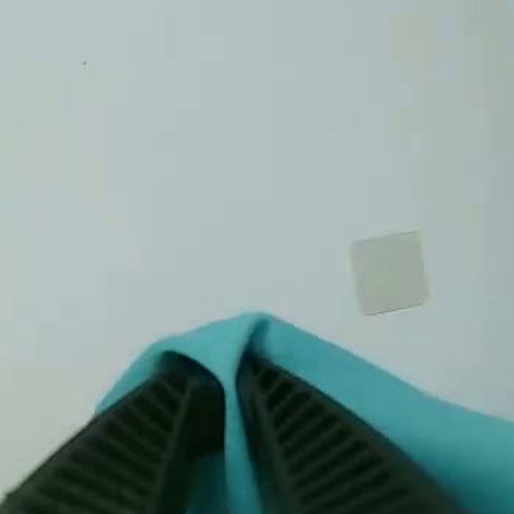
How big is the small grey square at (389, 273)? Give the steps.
True span ≈ 5.3 cm
Endpoints: (382, 236), (396, 310)
Span in the image = √((396 − 382)² + (310 − 236)²) = 75 px
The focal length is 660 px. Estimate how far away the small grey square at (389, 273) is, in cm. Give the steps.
Depth = focal length × true span ÷ span in the image = 660 × 5.3 ÷ 75 = 46.6 cm
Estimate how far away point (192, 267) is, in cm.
43.0
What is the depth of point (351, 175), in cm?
45.8
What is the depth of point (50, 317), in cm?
41.1
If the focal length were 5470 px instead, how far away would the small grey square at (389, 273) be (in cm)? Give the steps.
Depth = focal length × true span ÷ span in the image = 5470 × 5.3 ÷ 75 = 386.5 cm
